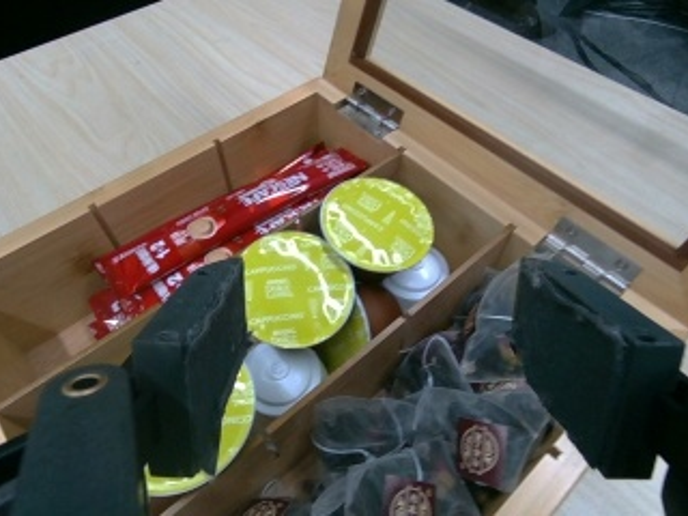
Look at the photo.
distant one of the tea bags seen at x=443, y=428, the surface at x=618, y=74 ... The surface at x=618, y=74
distant one of the surface at x=633, y=362, the surface at x=456, y=368 ... The surface at x=456, y=368
distant one of the surface at x=345, y=278, the surface at x=99, y=136 ... The surface at x=99, y=136
